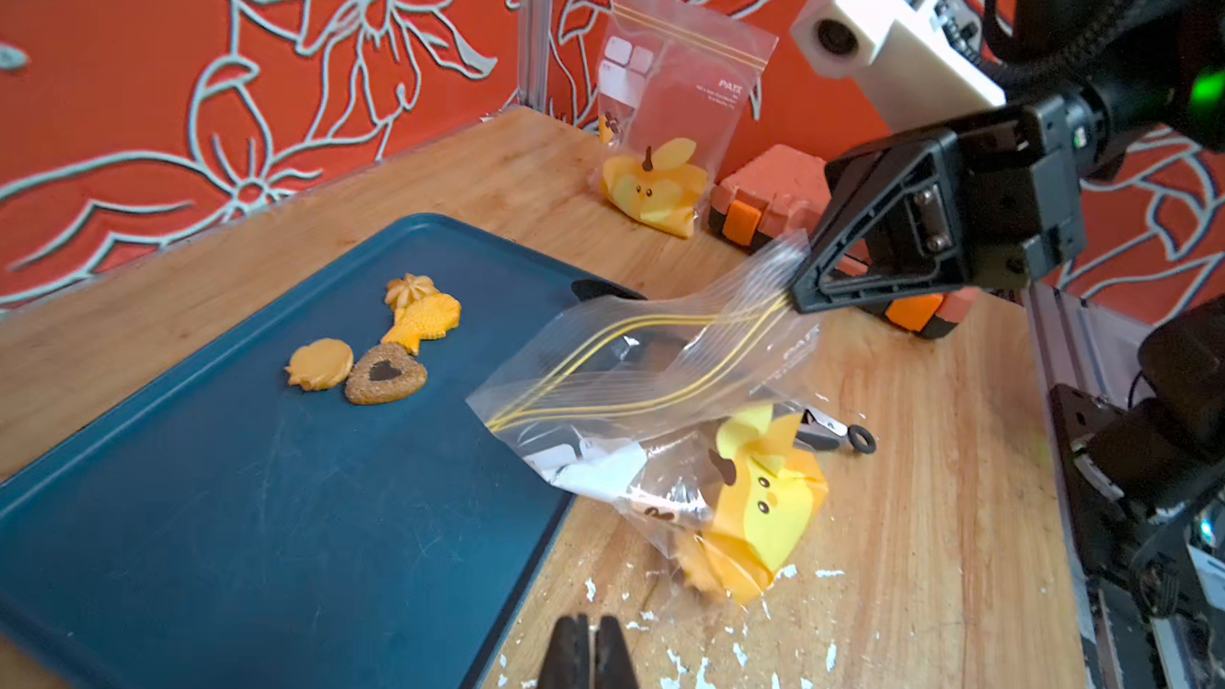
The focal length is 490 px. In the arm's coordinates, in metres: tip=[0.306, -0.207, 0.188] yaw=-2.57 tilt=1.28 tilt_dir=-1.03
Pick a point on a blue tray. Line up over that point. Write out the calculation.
Blue tray: pixel (264, 558)
Where the gripper would land: (594, 640)
Offset right in the image ≈ -0.157 m
Offset up in the image ≈ 0.085 m
Image right, in the arm's axes = (cos(yaw), sin(yaw)) = (cos(-2.57), sin(-2.57)) = (-0.841, -0.541)
Image up, in the arm's axes = (-sin(yaw), cos(yaw)) = (0.541, -0.841)
Move = offset right · image right + offset up · image up = -0.157 · (-0.841, -0.541) + 0.085 · (0.541, -0.841) = (0.178, 0.013) m
Goal = tip + move = (0.306, -0.207) + (0.178, 0.013) = (0.484, -0.194) m
Length of the move = √(0.178² + 0.013²) = 0.178 m
Lined up before moving (within 0.02 m)? 0.178 ≥ 0.02, so no
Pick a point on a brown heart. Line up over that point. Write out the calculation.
Brown heart: pixel (390, 374)
Where the gripper would land: (594, 640)
Offset right in the image ≈ -0.126 m
Offset up in the image ≈ 0.206 m
Image right, in the arm's axes = (cos(yaw), sin(yaw)) = (cos(-2.57), sin(-2.57)) = (-0.841, -0.541)
Image up, in the arm's axes = (-sin(yaw), cos(yaw)) = (0.541, -0.841)
Move = offset right · image right + offset up · image up = -0.126 · (-0.841, -0.541) + 0.206 · (0.541, -0.841) = (0.217, -0.105) m
Goal = tip + move = (0.306, -0.207) + (0.217, -0.105) = (0.523, -0.312) m
Length of the move = √(0.217² + (-0.105)²) = 0.241 m
Lined up before moving (within 0.02 m)? 0.241 ≥ 0.02, so no
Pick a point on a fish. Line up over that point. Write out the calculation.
Fish: pixel (428, 317)
Where the gripper would land: (594, 640)
Offset right in the image ≈ -0.112 m
Offset up in the image ≈ 0.260 m
Image right, in the arm's axes = (cos(yaw), sin(yaw)) = (cos(-2.57), sin(-2.57)) = (-0.841, -0.541)
Image up, in the arm's axes = (-sin(yaw), cos(yaw)) = (0.541, -0.841)
Move = offset right · image right + offset up · image up = -0.112 · (-0.841, -0.541) + 0.260 · (0.541, -0.841) = (0.235, -0.158) m
Goal = tip + move = (0.306, -0.207) + (0.235, -0.158) = (0.541, -0.365) m
Length of the move = √(0.235² + (-0.158)²) = 0.283 m
Lined up before moving (within 0.02 m)? 0.283 ≥ 0.02, so no
